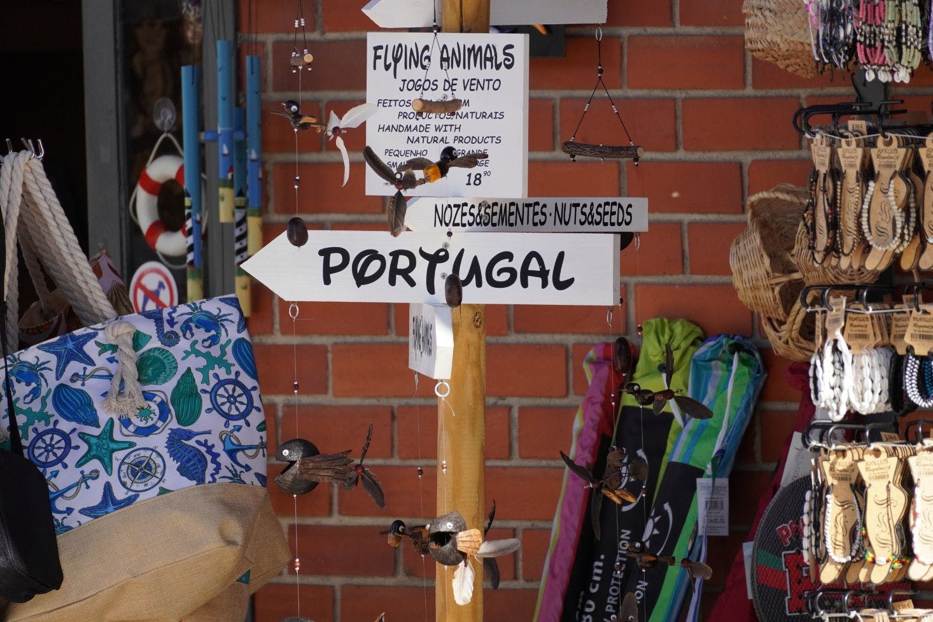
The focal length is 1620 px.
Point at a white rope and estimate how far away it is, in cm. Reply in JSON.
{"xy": [62, 247], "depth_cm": 167.7}
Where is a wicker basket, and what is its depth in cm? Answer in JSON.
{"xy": [769, 252], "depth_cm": 191.1}
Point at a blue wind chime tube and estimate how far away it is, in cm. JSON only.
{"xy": [192, 176], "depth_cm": 215.9}
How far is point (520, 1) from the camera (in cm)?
170.2
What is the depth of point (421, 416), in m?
2.151
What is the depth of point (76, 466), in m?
1.559
